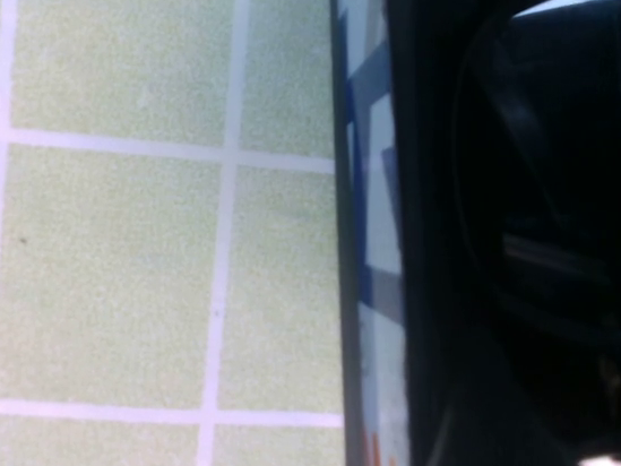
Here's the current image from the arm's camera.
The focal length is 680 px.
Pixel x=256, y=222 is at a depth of 12.9 cm.
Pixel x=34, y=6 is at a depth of 12.4 cm.
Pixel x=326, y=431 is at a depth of 13.3 cm.
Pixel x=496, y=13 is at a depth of 12.8 cm.
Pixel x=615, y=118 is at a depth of 12.6 cm.
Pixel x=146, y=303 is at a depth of 12.8 cm.
